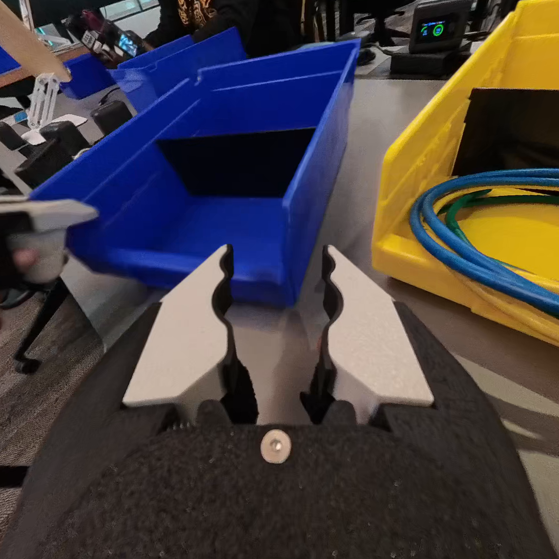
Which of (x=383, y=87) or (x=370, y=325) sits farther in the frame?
(x=383, y=87)

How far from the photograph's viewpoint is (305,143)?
0.734 feet

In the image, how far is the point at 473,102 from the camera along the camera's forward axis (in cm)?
19.2

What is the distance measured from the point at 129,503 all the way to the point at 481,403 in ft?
0.250

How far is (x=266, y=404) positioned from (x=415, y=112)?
418 mm

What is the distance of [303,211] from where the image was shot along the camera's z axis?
160mm

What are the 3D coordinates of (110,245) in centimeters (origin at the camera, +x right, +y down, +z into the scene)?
(-16.2, -3.3, 24.1)

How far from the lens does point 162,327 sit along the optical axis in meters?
0.083

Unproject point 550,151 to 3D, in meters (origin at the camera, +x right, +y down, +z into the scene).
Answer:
(0.205, -0.097, 0.188)

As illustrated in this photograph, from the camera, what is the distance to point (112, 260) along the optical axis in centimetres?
20.0

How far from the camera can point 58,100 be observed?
3.581 feet

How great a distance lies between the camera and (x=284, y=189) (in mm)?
275

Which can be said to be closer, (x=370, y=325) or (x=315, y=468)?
(x=315, y=468)

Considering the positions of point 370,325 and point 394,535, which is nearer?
point 394,535

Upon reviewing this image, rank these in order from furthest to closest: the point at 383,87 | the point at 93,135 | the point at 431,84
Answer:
1. the point at 93,135
2. the point at 383,87
3. the point at 431,84

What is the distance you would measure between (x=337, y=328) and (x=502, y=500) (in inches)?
1.87

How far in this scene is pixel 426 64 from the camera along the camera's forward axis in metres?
0.405

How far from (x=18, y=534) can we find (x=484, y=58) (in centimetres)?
32.9

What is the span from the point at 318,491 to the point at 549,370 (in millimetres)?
177

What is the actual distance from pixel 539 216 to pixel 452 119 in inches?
4.24

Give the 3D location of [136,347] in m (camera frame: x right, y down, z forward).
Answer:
(-0.043, 0.020, 0.076)

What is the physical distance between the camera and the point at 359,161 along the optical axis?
308 millimetres

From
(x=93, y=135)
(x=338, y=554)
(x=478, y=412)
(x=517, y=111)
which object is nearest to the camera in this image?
(x=338, y=554)
